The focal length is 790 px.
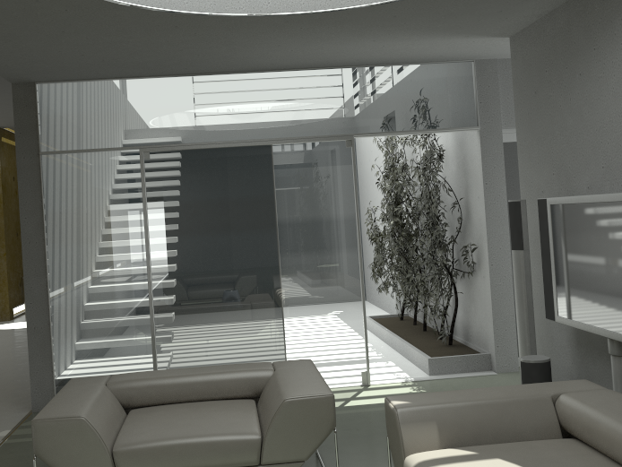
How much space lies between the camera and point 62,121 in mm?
6464

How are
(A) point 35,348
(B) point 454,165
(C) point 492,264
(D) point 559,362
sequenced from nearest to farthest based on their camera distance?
(D) point 559,362, (A) point 35,348, (C) point 492,264, (B) point 454,165

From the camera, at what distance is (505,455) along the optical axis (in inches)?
130

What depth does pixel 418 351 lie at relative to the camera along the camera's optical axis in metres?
7.32

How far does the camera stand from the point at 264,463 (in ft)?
12.9

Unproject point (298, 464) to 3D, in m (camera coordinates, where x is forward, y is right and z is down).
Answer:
(3.95, -0.07, 1.14)

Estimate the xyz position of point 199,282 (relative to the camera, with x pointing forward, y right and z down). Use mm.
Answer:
(6575, -925, 408)

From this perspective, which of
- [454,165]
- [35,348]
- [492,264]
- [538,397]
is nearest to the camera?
[538,397]

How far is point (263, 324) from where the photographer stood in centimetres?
664

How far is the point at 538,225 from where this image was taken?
5.76m

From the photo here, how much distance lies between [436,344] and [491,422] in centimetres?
426

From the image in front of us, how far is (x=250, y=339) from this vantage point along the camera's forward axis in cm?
663

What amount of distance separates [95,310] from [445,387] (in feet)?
9.59

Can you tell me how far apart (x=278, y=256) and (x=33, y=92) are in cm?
243

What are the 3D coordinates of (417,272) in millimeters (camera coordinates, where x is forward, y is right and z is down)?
(8665, 1147, 415)

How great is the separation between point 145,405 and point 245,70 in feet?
10.2

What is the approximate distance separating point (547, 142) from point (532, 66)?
574 millimetres

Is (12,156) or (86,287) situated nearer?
(86,287)

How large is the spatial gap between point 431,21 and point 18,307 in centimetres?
1099

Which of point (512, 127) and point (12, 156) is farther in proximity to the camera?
point (12, 156)

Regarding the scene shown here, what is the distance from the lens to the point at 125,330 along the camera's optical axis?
21.5 ft

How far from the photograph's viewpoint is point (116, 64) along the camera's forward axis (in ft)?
19.5
